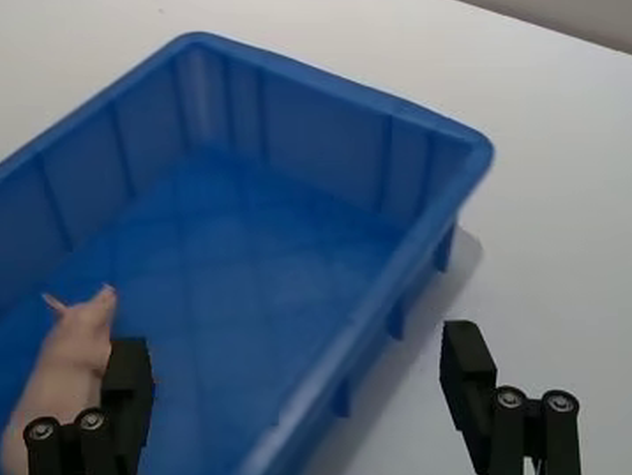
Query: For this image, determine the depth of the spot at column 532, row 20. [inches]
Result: about 20.3 inches
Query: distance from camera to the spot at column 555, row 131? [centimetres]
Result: about 42.1 centimetres
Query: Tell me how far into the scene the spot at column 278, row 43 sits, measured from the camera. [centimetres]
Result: about 48.6 centimetres
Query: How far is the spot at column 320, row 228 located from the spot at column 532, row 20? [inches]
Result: about 10.6 inches
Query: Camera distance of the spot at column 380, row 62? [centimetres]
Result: about 47.0 centimetres
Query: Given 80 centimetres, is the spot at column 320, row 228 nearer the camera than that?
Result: yes
